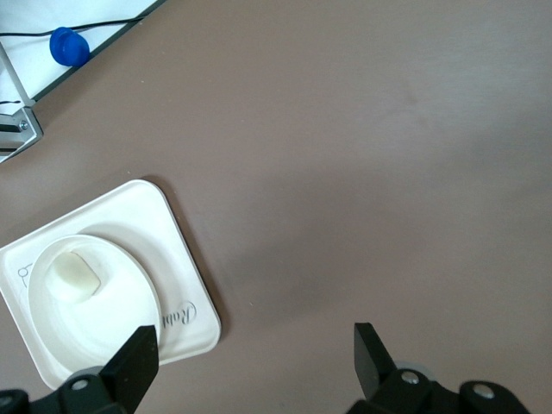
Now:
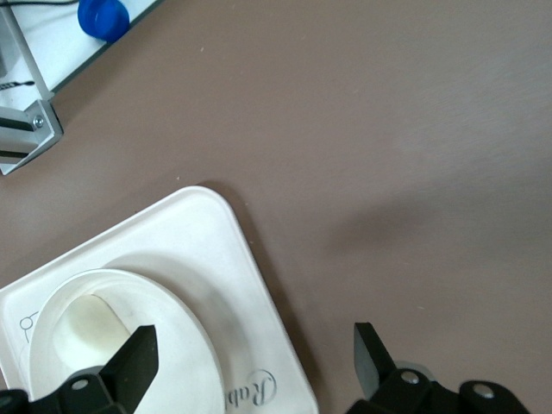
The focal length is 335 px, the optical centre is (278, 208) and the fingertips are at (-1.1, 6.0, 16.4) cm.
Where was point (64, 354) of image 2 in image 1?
[53, 291]
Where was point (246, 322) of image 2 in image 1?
[176, 270]
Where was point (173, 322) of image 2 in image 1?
[128, 270]
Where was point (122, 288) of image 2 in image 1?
[92, 248]
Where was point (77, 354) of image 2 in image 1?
[63, 291]
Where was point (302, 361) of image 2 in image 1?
[212, 296]
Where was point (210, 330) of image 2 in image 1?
[152, 277]
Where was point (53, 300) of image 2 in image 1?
[43, 256]
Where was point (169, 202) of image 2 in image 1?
[122, 189]
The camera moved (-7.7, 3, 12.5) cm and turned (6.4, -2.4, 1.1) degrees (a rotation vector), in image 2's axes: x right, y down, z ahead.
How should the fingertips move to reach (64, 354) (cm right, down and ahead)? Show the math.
Match in image 1: (53, 291)
Lens distortion: small
Without the rotation = (53, 291) rotated by (-6.4, 2.4, -1.1) degrees = (67, 333)
Disparity in y = 333 - 354 = -21 px
Pixels from centre = 333 - 208 = 125 px
Depth = (focal length · move down - pixels from centre · move ahead) / disparity = (335 · 3 - 125 · 12.5) / (-21) = (1005 - 1562.5) / (-21) = -557.5 / (-21) = 26.5 cm
Right of the camera ≈ -17.2 cm
Down from the camera ≈ 11.7 cm
Offset = (right, down, depth) - fingertips = (-17.2, 11.7, 26.5) - (-1.1, 6.0, 16.4) = (-16.1, 5.7, 10.1) cm
Between the fingers? no
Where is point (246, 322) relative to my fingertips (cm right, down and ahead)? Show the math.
Match in image 1: (176, 270)
Lens distortion: small
Without the rotation = (176, 270) rotated by (-6.4, 2.4, -1.1) degrees = (190, 311)
Disparity in x = 190 - 246 = -56 px
Pixels from centre = 190 - 278 = -88 px
Depth = (focal length · move right - pixels from centre · move ahead) / disparity = (335 · (-7.7) - (-88) · 12.5) / (-56) = (-2579.5 - (-1100)) / (-56) = -1479.5 / (-56) = 26.4 cm
Right of the camera = (x - centre x) · depth / focal length = (246 - 278) · 26.4 / 335 = -2.5 cm
Down from the camera = (y - centre y) · depth / focal length = (322 - 208) · 26.4 / 335 = 9.0 cm
Offset = (right, down, depth) - fingertips = (-2.5, 9.0, 26.4) - (-1.1, 6.0, 16.4) = (-1.4, 3.0, 10.0) cm
Between the fingers? no
